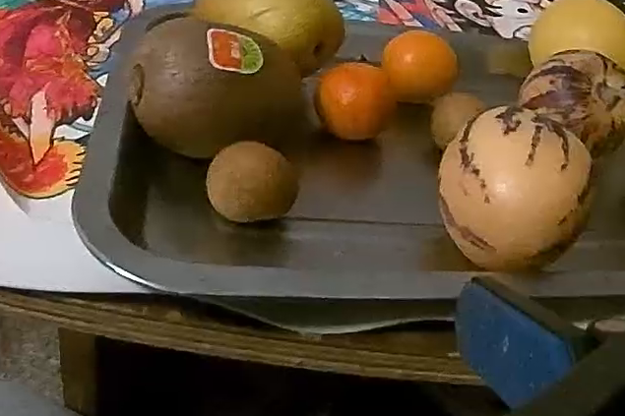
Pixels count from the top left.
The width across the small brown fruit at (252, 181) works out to 3.0 centimetres.
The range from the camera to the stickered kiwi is 24.9 centimetres.
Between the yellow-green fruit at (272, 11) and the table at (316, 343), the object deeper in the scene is the yellow-green fruit.
